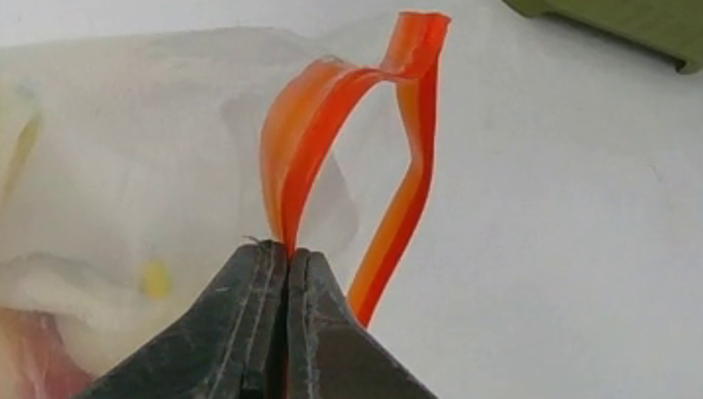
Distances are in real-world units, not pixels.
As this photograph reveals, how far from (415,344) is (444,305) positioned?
0.030 metres

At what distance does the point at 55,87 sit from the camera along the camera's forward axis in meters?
0.366

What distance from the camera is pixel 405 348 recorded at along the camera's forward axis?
1.425 feet

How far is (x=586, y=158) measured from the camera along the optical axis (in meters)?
0.547

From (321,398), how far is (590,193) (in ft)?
1.569

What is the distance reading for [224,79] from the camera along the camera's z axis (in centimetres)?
42.6

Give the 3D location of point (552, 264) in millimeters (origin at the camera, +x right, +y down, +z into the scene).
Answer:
(116, 37, 501)

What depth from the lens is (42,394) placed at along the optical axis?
12.21 inches

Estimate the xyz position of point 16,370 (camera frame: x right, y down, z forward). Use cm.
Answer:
(-12.3, 6.2, 30.8)

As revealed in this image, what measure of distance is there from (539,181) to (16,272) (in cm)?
31.6

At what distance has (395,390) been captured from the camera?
8.7 centimetres

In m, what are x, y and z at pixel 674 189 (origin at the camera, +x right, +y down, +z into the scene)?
(0.215, -0.007, 0.577)

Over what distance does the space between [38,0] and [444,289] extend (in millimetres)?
255

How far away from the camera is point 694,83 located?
0.630 meters

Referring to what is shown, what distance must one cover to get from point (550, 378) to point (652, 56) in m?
0.273

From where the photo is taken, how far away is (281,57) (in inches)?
17.82

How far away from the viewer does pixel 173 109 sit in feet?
1.328

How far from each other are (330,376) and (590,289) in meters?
0.444
